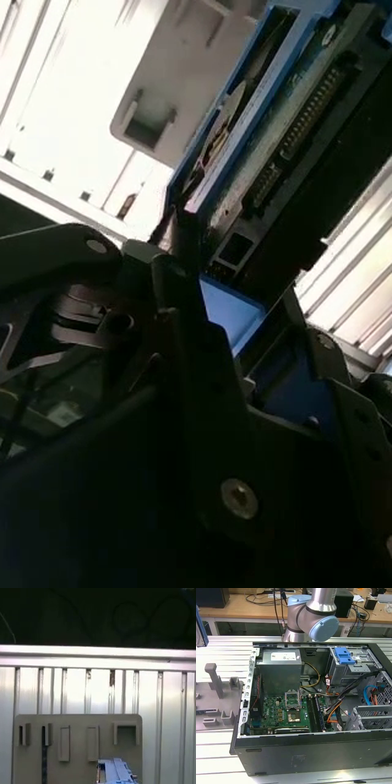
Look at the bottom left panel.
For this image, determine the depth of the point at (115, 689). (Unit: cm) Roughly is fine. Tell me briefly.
Looking through the camera, the point at (115, 689) is about 49 cm away.
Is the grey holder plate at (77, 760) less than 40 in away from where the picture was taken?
yep
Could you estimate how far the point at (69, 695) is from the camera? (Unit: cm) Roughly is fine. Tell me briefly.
From where the picture was taken, the point at (69, 695) is about 49 cm away.
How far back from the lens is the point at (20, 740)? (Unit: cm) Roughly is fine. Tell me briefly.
The depth of the point at (20, 740) is 45 cm.
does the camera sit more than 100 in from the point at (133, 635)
nope
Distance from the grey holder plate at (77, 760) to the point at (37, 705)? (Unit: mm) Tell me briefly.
The distance from the point at (37, 705) to the grey holder plate at (77, 760) is 113 mm.
